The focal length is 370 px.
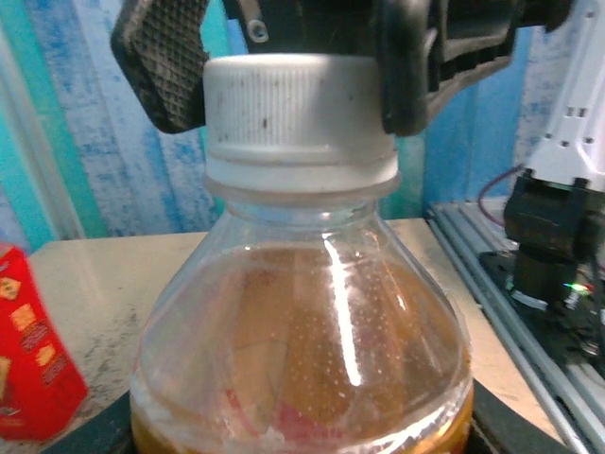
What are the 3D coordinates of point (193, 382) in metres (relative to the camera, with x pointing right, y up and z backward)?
(-0.018, -0.026, -0.060)

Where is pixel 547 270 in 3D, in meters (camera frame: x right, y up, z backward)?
(0.257, -0.045, -0.386)

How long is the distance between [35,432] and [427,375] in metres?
0.38

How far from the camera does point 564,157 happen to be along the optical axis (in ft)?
1.14

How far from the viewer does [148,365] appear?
6.5 cm

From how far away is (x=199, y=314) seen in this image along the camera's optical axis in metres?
0.07

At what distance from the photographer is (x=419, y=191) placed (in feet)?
2.32

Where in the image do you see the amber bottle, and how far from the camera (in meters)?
(302, 322), 0.061 meters

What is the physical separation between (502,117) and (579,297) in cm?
35.7

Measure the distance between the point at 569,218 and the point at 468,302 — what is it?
150 mm

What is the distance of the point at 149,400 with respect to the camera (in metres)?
0.06

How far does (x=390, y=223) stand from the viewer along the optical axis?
0.65 meters

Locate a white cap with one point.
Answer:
(301, 113)

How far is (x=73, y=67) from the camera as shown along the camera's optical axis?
2.065ft

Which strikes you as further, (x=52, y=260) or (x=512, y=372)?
(x=52, y=260)

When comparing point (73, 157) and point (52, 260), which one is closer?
point (52, 260)

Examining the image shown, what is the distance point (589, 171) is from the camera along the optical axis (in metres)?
0.33

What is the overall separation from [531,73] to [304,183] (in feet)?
2.33
